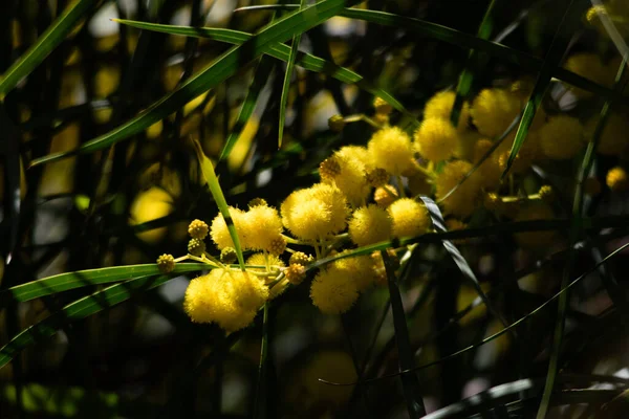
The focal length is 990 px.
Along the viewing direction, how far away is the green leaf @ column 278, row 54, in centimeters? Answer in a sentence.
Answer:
The green leaf @ column 278, row 54 appears at a camera distance of 22.2 cm.
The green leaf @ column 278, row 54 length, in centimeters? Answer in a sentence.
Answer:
Measured along its longest side, the green leaf @ column 278, row 54 is about 7.1 cm.
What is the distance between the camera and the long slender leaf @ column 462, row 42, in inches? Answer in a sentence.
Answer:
The depth of the long slender leaf @ column 462, row 42 is 8.3 in.
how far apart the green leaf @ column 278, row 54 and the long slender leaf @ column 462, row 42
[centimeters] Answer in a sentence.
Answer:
A string stretched from the green leaf @ column 278, row 54 to the long slender leaf @ column 462, row 42 would measure 4.1 cm.
